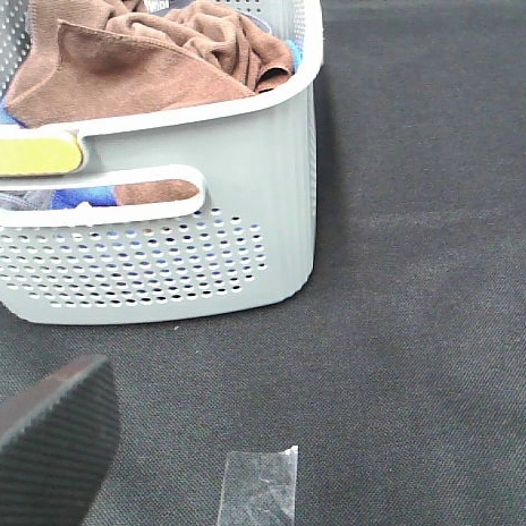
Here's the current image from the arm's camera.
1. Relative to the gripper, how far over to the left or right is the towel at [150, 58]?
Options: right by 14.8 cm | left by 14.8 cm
left by 14.8 cm
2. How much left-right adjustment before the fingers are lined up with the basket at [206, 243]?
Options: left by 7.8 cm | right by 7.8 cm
left by 7.8 cm
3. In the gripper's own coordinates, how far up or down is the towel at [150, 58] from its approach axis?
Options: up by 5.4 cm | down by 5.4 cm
up by 5.4 cm
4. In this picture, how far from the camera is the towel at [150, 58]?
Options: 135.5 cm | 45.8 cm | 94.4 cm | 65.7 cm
45.8 cm
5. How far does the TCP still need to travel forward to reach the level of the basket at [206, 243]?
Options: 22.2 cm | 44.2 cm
22.2 cm
